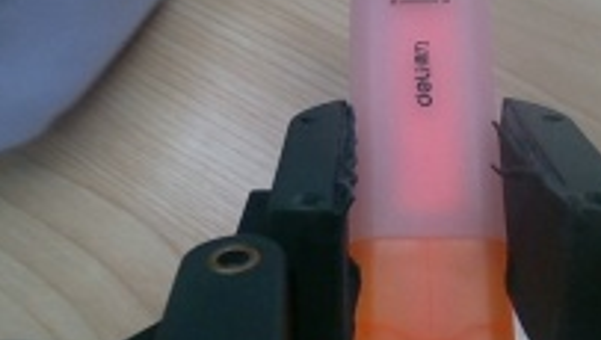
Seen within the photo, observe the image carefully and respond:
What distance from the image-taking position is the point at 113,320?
0.164 meters

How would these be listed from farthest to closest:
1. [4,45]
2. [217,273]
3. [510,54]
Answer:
1. [510,54]
2. [4,45]
3. [217,273]

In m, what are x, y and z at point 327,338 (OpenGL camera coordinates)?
(0.003, -0.020, -0.080)

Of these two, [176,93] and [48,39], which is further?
[176,93]

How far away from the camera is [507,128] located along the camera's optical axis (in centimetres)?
9.2

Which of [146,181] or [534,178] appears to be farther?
[146,181]

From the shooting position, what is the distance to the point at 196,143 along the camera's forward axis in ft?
0.592

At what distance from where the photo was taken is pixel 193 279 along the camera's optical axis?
6.9 centimetres

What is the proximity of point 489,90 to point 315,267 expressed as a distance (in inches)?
1.82

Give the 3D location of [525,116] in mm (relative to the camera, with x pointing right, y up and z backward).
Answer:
(33, 8, -92)

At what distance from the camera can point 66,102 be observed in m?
0.171

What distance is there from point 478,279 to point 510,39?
4.35 inches

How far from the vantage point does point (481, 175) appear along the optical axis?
9.3cm

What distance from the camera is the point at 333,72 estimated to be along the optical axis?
0.600ft

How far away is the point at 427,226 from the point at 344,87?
0.310 feet

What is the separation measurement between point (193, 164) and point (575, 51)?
111 millimetres

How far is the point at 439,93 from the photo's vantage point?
10.1 centimetres
